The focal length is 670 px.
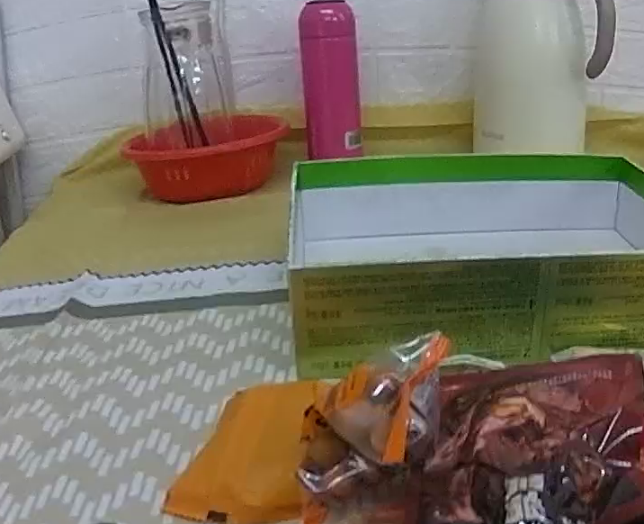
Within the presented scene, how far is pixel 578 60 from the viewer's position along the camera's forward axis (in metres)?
0.697

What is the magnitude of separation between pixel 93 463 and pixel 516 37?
614 mm

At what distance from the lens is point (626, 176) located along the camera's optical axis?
535 millimetres

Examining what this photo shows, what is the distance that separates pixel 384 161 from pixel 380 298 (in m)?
0.215

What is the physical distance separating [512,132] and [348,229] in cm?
28.3

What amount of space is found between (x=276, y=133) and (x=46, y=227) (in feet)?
0.879

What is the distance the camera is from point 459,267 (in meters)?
0.352

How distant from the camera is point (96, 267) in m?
0.561

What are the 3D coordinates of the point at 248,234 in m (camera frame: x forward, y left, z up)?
(0.601, 0.066, 0.025)

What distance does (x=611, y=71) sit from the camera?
0.811m

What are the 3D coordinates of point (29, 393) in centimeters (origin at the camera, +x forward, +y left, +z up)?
(38.6, 18.5, -7.7)

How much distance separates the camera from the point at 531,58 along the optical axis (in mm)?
696

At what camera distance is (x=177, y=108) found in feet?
2.342

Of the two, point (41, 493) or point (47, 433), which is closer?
point (41, 493)

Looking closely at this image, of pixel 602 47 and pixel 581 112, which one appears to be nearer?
pixel 602 47

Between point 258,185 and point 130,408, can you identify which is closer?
point 130,408

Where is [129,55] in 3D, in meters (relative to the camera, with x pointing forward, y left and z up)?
(0.813, 0.247, 0.272)

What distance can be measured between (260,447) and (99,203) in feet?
1.724

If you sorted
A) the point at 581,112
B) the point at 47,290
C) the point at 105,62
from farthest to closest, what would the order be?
the point at 105,62
the point at 581,112
the point at 47,290

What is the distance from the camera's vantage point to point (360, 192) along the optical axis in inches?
21.89

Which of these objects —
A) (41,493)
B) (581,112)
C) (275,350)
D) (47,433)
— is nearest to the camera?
(41,493)

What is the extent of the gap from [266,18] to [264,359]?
538 millimetres

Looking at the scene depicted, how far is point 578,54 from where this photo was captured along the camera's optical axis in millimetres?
696
